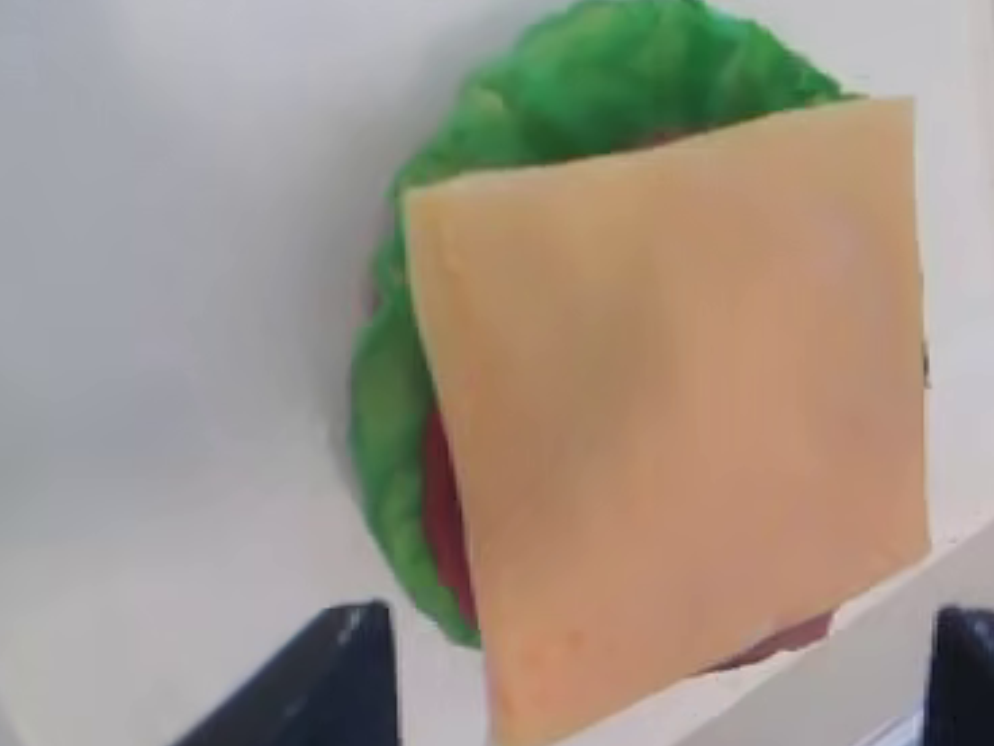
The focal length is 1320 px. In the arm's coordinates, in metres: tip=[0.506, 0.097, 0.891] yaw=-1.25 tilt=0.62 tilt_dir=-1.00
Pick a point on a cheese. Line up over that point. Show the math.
Cheese: pixel (682, 401)
Spot straight below the gripper: (256, 401)
Offset right in the image ≈ 0.050 m
Offset up in the image ≈ 0.002 m
Image right, in the arm's axes = (cos(yaw), sin(yaw)) = (cos(-1.25), sin(-1.25)) = (0.315, -0.949)
Image up, in the arm's axes = (-sin(yaw), cos(yaw)) = (0.949, 0.315)
Move = offset right × image right + offset up × image up = 0.050 × (0.315, -0.949) + 0.002 × (0.949, 0.315) = (0.018, -0.047) m
New position = tip + move = (0.506, 0.097) + (0.018, -0.047) = (0.524, 0.050) m
Length of the move = √(0.018² + (-0.047)²) = 0.050 m
Lined up before moving (within 0.02 m)? 0.050 ≥ 0.02, so no
